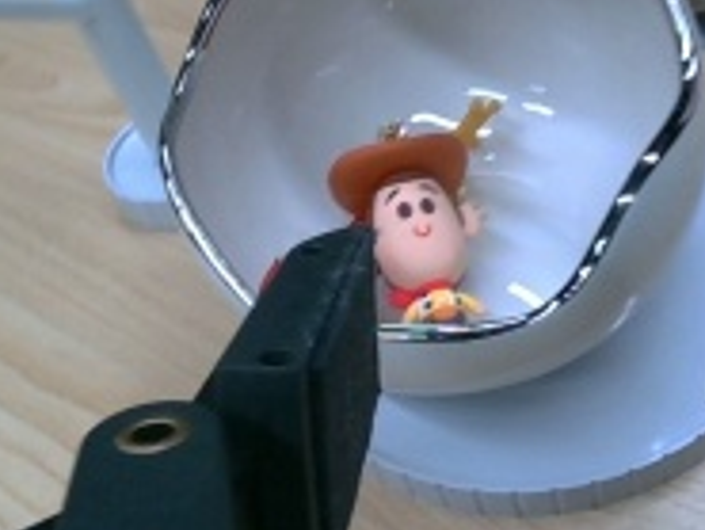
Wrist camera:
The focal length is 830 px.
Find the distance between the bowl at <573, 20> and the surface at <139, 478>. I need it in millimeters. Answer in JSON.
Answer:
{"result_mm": 197}
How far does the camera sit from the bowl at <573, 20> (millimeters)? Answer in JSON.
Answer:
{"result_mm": 227}
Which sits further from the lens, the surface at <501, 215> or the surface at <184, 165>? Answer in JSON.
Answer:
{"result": "surface at <501, 215>"}
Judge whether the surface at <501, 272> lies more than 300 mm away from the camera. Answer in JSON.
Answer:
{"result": false}
